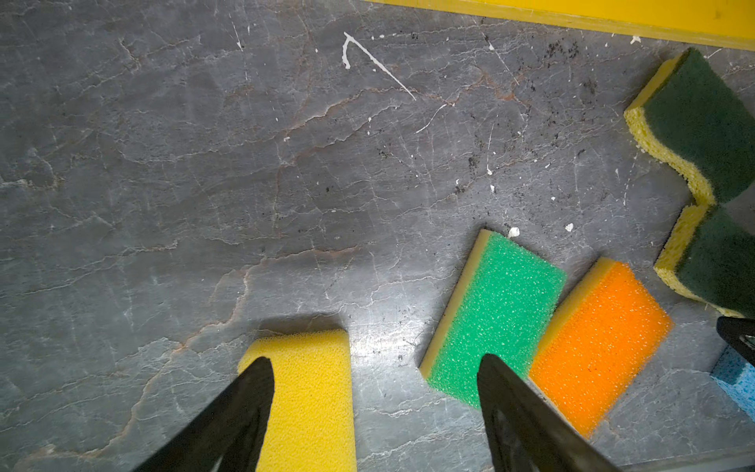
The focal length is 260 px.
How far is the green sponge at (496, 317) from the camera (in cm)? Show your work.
True size ≈ 11.2 cm
Endpoints: (460, 399), (527, 250)
Size in pixels = √((527 - 460)² + (399 - 250)²) = 163 px
Depth = focal length × true size / size in pixels = 260 × 11.2 / 163 = 17.9 cm
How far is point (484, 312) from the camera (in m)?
0.192
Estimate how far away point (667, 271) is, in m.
0.226
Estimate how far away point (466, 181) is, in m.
0.211
